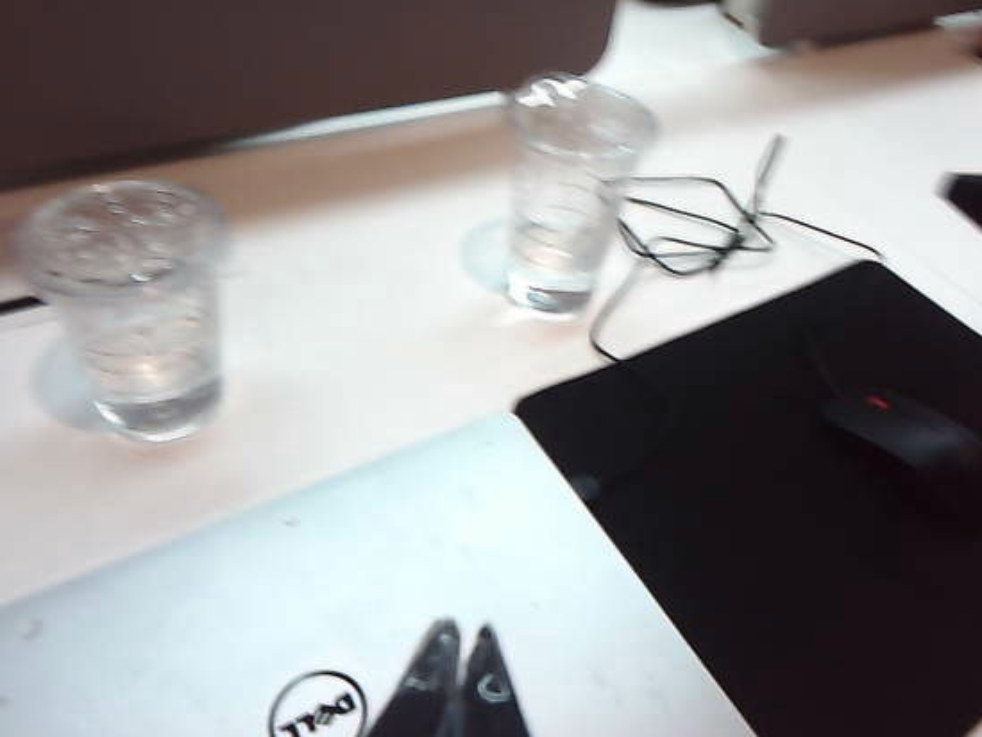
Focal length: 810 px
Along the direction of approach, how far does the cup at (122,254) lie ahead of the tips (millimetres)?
293 mm

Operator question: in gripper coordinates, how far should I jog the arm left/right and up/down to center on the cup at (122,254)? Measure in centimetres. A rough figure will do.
Left 20 cm; down 8 cm

